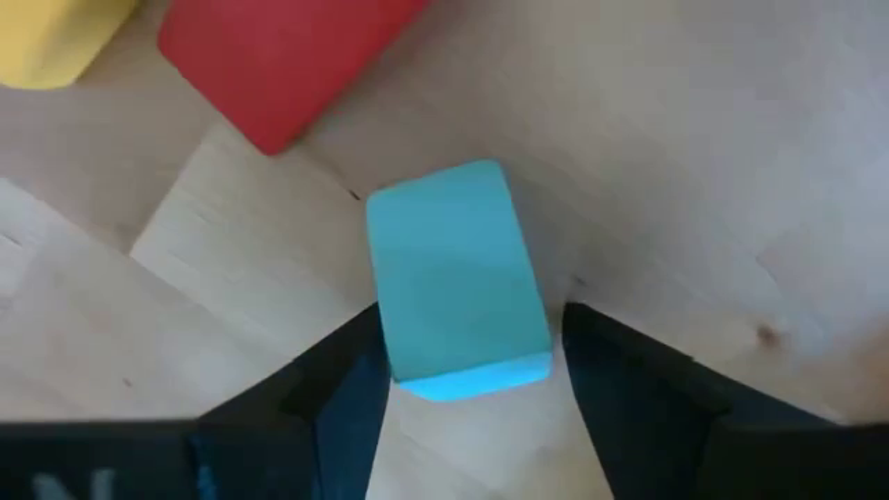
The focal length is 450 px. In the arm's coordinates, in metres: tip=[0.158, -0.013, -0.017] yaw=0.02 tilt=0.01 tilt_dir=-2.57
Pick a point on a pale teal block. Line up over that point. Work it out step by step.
Pale teal block: pixel (454, 284)
Spot straight below the gripper: (487, 322)
Gap right in the image ≈ -0.009 m
Gap up in the image ≈ 0.018 m
Image right, in the arm's axes = (cos(yaw), sin(yaw)) = (cos(0.02), sin(0.02)) = (1.000, 0.020)
Image up, in the arm's axes = (-sin(yaw), cos(yaw)) = (-0.020, 1.000)
Move = gap right × image right + gap up × image up = -0.009 × (1.000, 0.020) + 0.018 × (-0.020, 1.000) = (-0.009, 0.018) m
New position = tip + move = (0.158, -0.013) + (-0.009, 0.018) = (0.149, 0.005) m
Length of the move = √((-0.009)² + 0.018²) = 0.02012 m
Lined up before the move (within 0.02 m)? 0.02012 ≥ 0.02, so no
